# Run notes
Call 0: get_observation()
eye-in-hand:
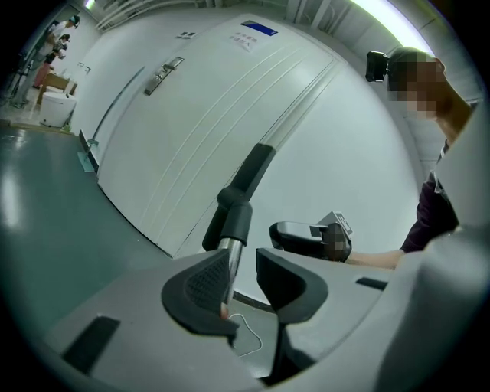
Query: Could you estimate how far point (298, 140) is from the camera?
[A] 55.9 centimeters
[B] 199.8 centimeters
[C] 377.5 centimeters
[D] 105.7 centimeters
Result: [A] 55.9 centimeters
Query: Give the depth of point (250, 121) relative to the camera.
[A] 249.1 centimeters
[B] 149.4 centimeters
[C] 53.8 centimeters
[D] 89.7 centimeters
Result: [C] 53.8 centimeters
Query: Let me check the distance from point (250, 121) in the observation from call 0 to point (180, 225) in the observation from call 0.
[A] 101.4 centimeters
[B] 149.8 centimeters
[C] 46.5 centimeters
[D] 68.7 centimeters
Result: [D] 68.7 centimeters
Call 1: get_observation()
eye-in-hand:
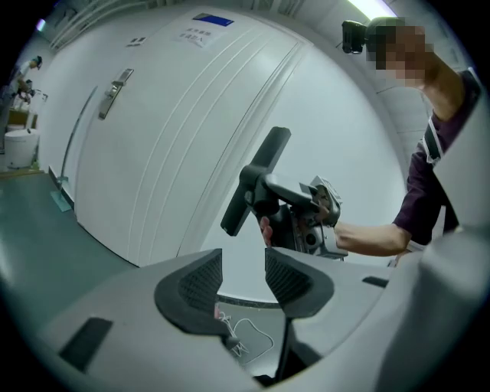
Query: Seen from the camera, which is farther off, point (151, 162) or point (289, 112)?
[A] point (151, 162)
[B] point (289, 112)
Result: [B] point (289, 112)
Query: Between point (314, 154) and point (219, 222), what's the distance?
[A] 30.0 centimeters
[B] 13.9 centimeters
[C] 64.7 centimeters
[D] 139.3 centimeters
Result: [C] 64.7 centimeters
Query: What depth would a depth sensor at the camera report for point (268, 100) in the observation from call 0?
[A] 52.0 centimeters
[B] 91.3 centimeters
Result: [A] 52.0 centimeters
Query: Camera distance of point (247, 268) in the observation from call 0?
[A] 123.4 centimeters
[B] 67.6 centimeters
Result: [B] 67.6 centimeters
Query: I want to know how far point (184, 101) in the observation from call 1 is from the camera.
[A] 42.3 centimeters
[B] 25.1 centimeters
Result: [A] 42.3 centimeters
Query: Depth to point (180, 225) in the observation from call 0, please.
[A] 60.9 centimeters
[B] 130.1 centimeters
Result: [A] 60.9 centimeters
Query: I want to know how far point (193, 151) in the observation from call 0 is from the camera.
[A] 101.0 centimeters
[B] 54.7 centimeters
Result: [B] 54.7 centimeters
